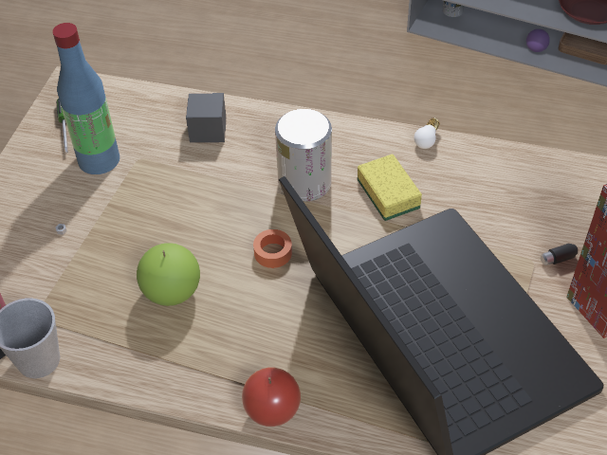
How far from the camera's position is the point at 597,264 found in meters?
1.096

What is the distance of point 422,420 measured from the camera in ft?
3.331

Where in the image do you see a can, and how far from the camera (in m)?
[304,153], 1.218 m

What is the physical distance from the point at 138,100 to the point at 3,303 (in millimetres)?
438

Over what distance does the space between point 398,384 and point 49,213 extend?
0.552 metres

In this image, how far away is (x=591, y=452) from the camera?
105.2 cm

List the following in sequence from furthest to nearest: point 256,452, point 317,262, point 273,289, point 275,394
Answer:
1. point 256,452
2. point 273,289
3. point 317,262
4. point 275,394

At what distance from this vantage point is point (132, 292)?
47.35 inches

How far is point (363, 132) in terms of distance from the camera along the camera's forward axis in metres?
1.383

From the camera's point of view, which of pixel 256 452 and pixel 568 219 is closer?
pixel 568 219

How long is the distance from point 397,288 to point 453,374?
0.138 metres

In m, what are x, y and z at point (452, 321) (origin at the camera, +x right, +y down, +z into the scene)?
(0.181, 0.114, 1.150)

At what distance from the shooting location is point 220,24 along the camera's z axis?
2880 millimetres

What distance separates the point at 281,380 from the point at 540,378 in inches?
11.91

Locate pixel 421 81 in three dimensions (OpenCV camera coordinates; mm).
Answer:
(336, -417, 2697)

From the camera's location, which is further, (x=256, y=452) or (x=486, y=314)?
(x=256, y=452)

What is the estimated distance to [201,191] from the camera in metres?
1.311

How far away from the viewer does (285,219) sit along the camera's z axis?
1.276 meters
